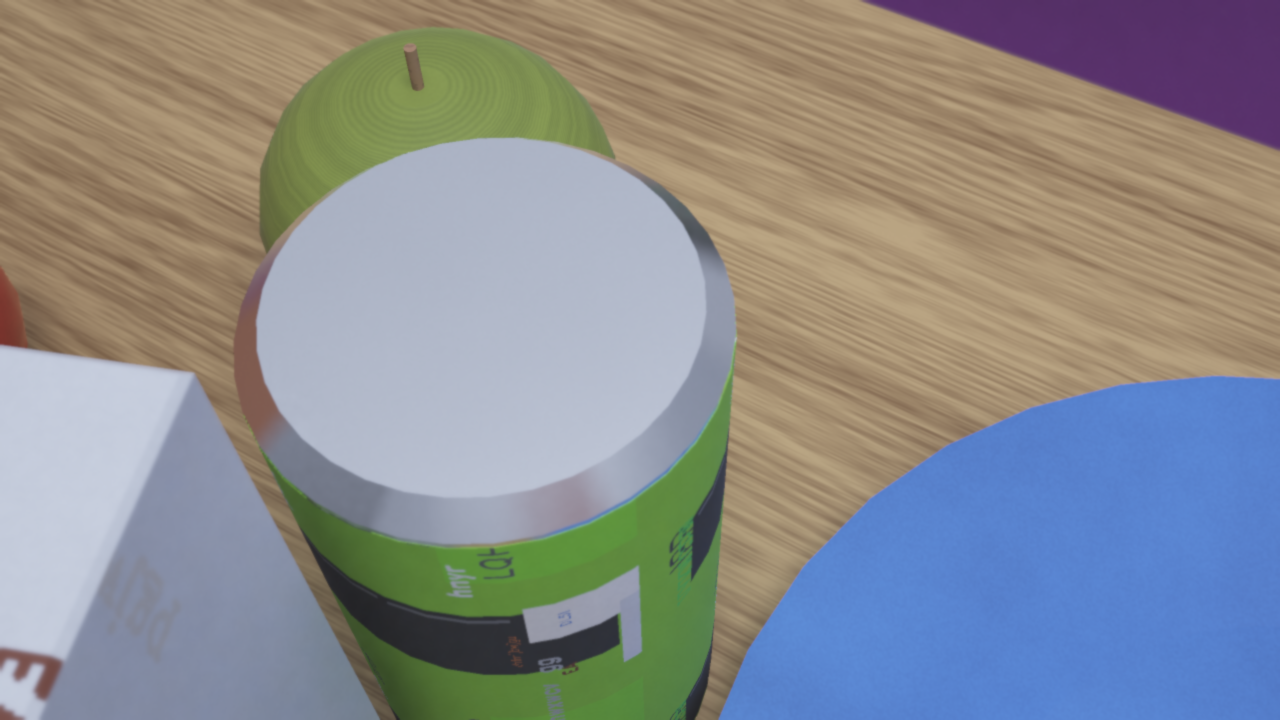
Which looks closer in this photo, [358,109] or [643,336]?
[643,336]

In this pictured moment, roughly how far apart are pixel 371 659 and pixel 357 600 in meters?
0.032

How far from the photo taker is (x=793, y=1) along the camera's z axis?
0.382 metres

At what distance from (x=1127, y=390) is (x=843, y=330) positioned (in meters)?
0.067

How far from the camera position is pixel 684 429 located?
158 millimetres

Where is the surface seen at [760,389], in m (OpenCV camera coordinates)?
(0.028, 0.007, 0.304)

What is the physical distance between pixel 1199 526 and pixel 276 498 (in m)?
0.200

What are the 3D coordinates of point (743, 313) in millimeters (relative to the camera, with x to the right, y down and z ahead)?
(25, -11, 317)

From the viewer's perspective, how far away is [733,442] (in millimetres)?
296

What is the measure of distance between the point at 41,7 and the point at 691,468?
1.027 feet

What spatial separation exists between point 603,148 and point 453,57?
0.037 m

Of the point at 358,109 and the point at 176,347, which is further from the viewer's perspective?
the point at 176,347

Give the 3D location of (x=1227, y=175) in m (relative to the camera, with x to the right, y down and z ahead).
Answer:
(0.155, -0.049, 0.340)

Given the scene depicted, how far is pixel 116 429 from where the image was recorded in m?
0.108

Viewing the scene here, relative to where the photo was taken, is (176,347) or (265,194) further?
(176,347)

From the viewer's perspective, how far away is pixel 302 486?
15.6cm

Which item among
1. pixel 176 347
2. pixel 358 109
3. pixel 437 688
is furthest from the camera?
pixel 176 347

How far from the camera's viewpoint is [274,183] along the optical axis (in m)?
0.264

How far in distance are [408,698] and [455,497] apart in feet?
0.236

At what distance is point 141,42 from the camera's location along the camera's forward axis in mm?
376

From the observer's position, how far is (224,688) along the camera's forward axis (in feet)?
0.422

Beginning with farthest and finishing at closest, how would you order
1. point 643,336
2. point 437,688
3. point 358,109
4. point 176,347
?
point 176,347
point 358,109
point 437,688
point 643,336

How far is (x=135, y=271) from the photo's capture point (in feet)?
1.074
